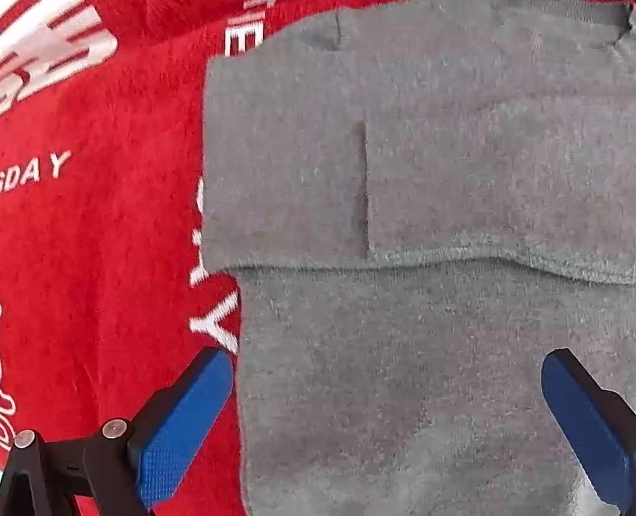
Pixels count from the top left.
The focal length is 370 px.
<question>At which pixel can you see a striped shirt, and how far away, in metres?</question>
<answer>No striped shirt in view, so I can't say.</answer>
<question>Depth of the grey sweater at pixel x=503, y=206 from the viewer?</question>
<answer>0.164m</answer>
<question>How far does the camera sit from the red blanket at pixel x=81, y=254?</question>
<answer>0.268m</answer>
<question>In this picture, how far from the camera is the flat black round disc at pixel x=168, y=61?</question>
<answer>I can't spot any flat black round disc.</answer>
